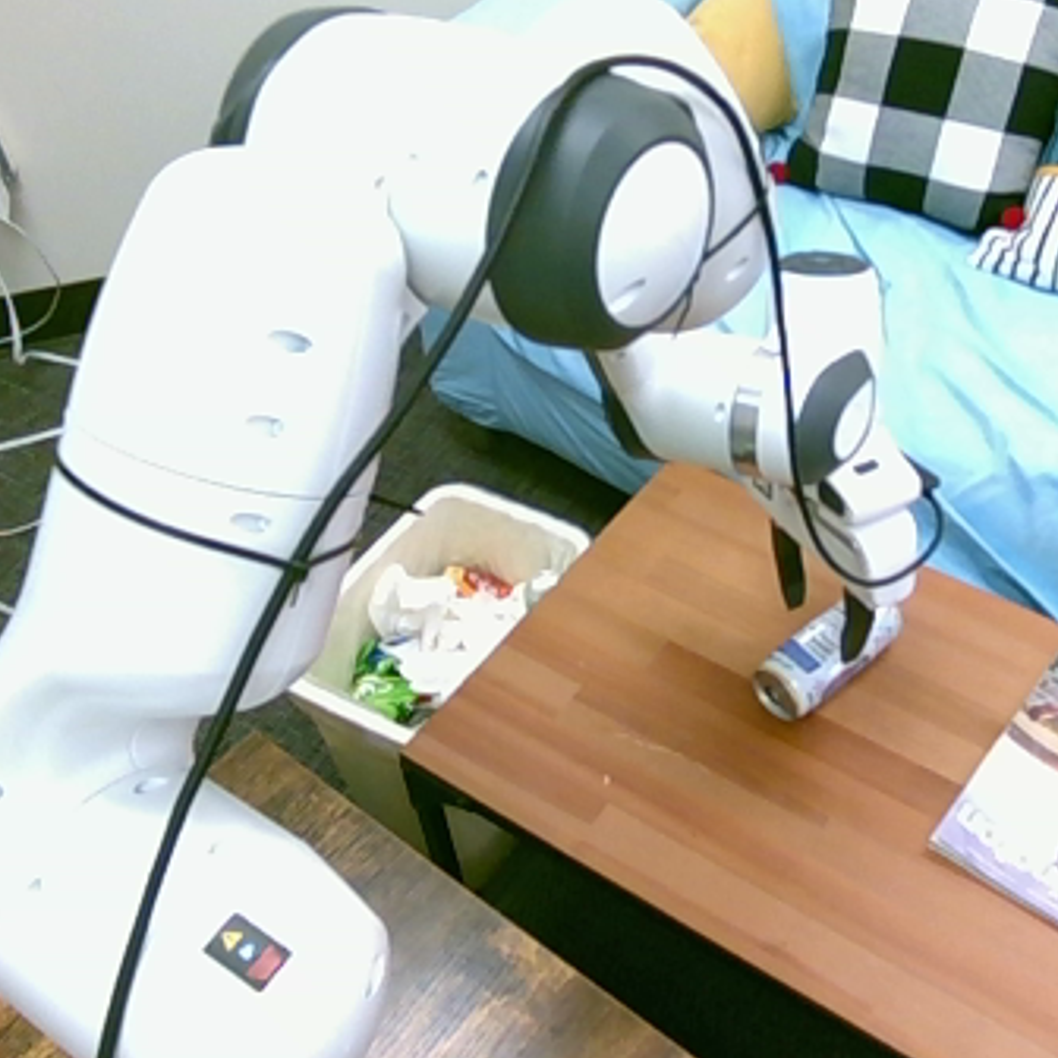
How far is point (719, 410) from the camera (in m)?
0.853
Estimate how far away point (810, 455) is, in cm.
84.0
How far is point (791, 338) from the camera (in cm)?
85.5
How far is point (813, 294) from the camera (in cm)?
86.8
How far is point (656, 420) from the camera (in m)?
0.876
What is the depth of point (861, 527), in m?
0.935
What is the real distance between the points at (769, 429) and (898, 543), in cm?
16.7
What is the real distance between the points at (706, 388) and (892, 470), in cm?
17.4
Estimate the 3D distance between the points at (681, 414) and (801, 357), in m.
0.090
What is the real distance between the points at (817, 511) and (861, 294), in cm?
19.8
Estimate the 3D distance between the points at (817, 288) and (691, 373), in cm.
10.6
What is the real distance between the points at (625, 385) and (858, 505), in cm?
19.9
